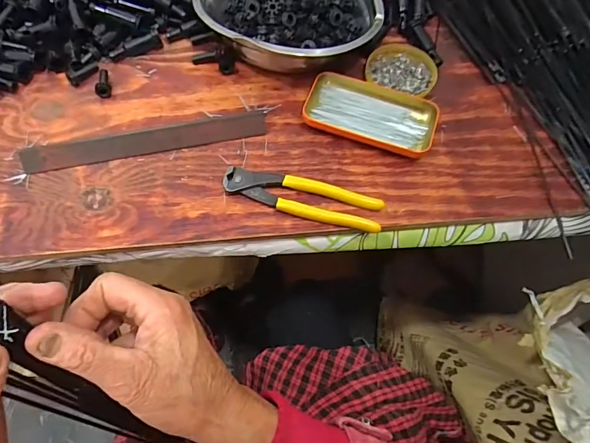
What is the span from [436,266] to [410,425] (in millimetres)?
752

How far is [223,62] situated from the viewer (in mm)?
492

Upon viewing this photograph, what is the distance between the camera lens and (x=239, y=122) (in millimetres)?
461

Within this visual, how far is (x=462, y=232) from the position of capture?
461mm

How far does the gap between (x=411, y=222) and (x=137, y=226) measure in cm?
28.3

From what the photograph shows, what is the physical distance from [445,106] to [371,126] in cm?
10.6

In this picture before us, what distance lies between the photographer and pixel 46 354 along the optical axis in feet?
0.69

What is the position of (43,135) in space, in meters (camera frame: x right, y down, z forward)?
(-0.289, -0.099, 0.444)

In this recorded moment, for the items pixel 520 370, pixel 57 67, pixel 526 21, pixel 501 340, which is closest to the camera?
pixel 57 67

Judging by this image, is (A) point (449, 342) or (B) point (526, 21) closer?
(B) point (526, 21)

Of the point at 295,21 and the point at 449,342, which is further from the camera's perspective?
the point at 449,342

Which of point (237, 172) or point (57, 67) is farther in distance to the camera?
point (57, 67)

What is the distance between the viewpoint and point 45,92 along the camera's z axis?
47.4cm

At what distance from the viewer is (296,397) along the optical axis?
524 mm

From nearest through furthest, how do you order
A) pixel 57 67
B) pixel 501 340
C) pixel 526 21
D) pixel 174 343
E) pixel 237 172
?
pixel 174 343 < pixel 237 172 < pixel 57 67 < pixel 526 21 < pixel 501 340

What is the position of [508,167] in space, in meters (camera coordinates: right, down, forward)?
(0.235, -0.060, 0.468)

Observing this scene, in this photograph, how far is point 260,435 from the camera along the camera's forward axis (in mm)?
244

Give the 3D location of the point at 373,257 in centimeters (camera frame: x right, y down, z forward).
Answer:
(23.4, 11.0, 125.4)

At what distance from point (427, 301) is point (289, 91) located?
875 mm

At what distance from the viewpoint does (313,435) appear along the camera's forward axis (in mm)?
261

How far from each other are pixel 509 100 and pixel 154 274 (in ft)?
3.46

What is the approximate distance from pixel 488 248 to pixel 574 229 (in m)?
0.65

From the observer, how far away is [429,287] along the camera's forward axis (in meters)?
1.18
